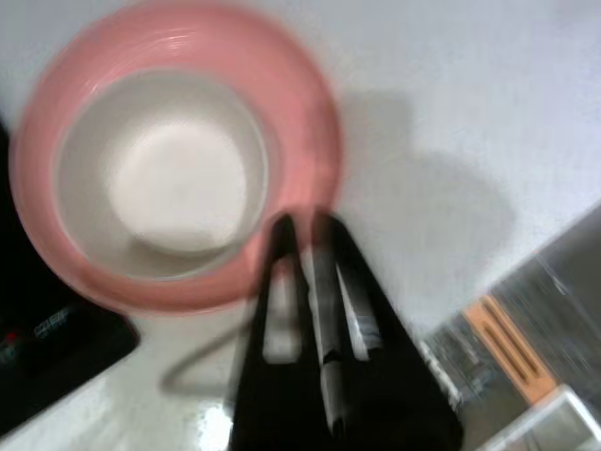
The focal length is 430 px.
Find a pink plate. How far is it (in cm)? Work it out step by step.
Location: (56, 132)
Opposite edges: (61, 278), (288, 34)
Size in the image = √((288 − 61)² + (278 − 34)²) = 333 px
Actual size ≈ 20.2 cm
Depth = focal length × actual size / size in the image = 430 × 20.2 / 333 = 26.1 cm
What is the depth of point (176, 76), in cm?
27.8
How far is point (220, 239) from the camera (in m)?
0.276
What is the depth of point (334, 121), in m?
0.272
